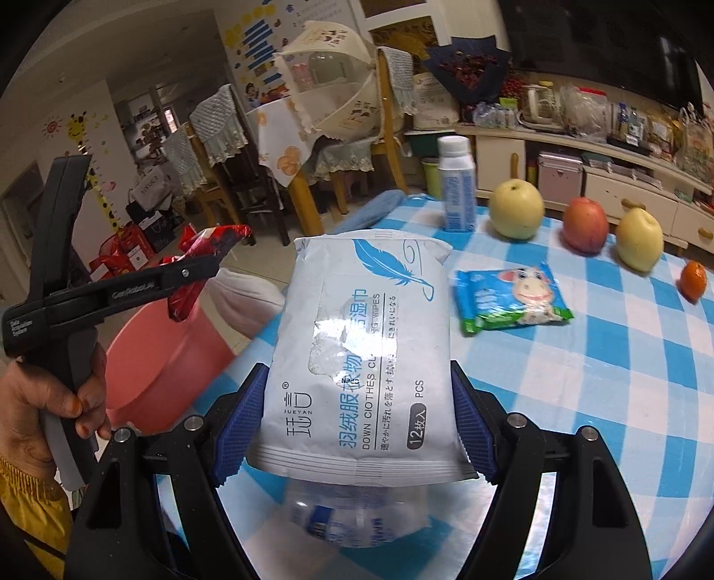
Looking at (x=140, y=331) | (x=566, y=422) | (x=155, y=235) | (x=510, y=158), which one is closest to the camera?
(x=566, y=422)

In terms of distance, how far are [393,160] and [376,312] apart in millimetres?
1354

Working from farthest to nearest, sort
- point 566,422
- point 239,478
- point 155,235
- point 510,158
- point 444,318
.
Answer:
point 155,235 → point 510,158 → point 239,478 → point 566,422 → point 444,318

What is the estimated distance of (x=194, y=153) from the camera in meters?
1.207

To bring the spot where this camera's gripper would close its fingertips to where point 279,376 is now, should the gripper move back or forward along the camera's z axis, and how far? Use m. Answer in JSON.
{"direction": "back", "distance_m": 0.027}

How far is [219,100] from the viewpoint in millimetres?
900

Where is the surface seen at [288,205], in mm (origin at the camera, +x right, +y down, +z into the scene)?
(-399, -503, 1456)

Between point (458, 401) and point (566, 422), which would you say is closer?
point (458, 401)

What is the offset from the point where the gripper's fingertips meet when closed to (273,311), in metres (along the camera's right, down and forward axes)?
(-0.113, -0.015, 0.215)

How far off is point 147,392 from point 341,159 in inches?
55.39

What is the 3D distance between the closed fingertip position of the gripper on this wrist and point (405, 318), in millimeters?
36

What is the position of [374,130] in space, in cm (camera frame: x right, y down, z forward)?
(7.6, -84.3, 123.0)

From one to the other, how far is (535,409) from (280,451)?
0.184 metres

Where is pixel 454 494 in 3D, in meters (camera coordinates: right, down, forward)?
(0.064, 0.133, 0.140)

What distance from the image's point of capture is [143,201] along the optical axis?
221.8cm

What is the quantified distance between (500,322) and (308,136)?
4.047 feet

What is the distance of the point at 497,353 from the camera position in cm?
21.5

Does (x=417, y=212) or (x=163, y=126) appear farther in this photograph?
(x=163, y=126)

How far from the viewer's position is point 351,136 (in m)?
1.217

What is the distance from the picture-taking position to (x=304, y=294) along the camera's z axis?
12.4cm

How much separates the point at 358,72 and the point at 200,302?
4.751 feet

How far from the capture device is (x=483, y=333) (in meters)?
0.235

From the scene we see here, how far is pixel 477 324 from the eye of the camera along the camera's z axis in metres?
0.230

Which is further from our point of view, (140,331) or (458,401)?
(140,331)

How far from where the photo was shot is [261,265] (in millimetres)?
1418

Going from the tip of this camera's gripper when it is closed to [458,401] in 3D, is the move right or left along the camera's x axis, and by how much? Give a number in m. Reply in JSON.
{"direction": "right", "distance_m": 0.036}

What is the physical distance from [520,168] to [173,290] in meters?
1.372
